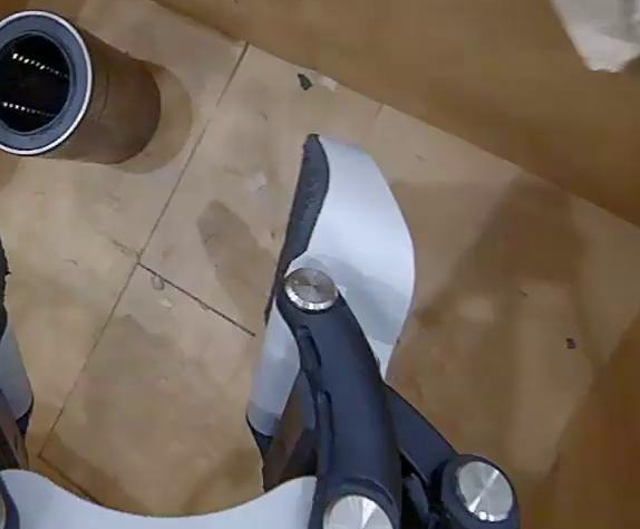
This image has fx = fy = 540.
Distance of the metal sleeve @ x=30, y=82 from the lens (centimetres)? In camera coordinates, the metal sleeve @ x=30, y=82 has a depth of 17.7 centimetres.
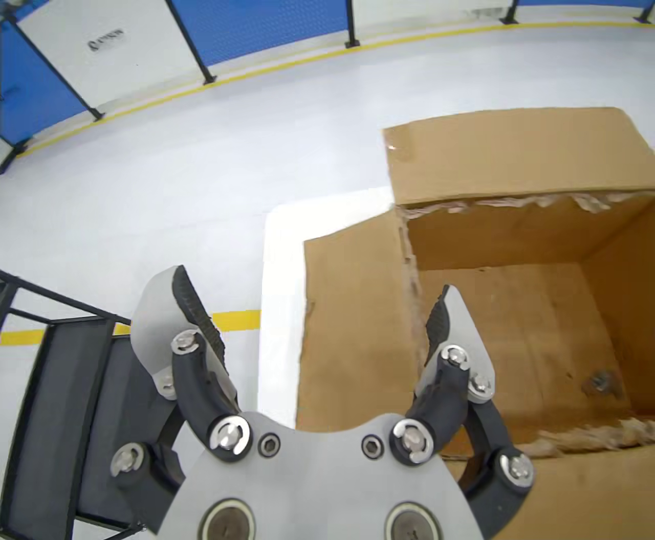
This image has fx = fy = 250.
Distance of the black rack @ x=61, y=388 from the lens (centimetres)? In camera coordinates, the black rack @ x=61, y=388 has a depth of 81.6 centimetres.
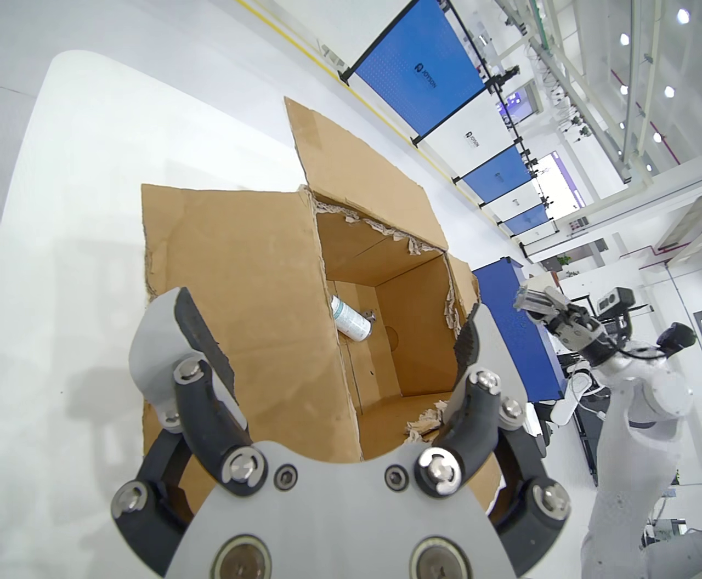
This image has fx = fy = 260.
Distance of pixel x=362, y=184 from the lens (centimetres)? In camera coordinates, pixel x=362, y=184 has a depth of 29.6 centimetres.
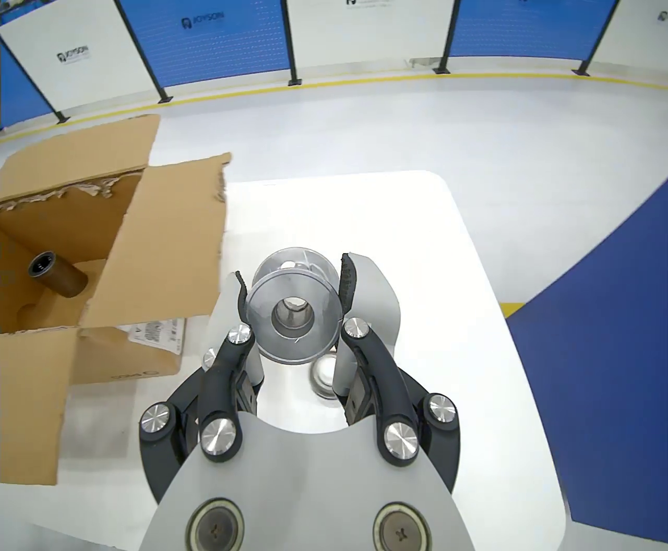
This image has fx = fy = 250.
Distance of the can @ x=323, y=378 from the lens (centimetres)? In camera coordinates, the can @ x=323, y=378 has a depth of 30.3 centimetres.
